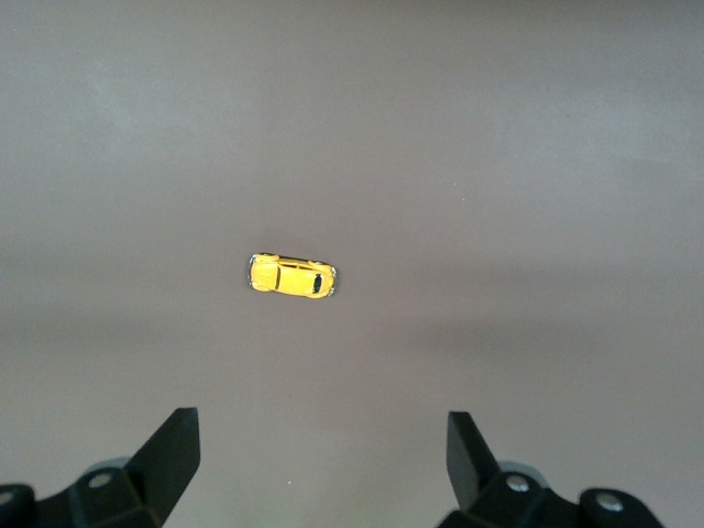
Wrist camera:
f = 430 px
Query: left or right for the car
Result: Left
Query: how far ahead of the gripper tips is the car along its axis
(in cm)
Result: 37.0 centimetres
